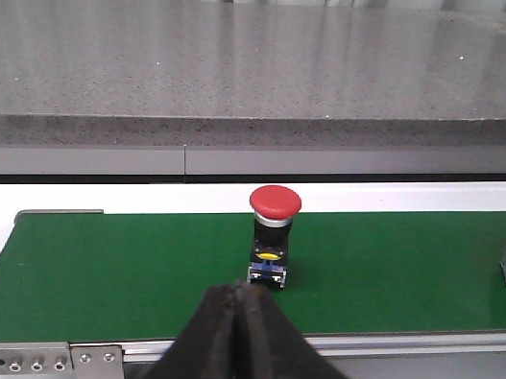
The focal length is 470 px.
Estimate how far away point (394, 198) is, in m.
0.60
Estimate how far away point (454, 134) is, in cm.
60.1
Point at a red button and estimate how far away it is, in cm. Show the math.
Location: (275, 201)
Edges: (250, 202), (301, 202)
Span in the image = 301 - 250 = 51 px
True span: about 3.7 cm
Depth = focal length * true span / span in the image = 470 * 3.7 / 51 = 34.1 cm
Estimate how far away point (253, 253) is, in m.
0.36
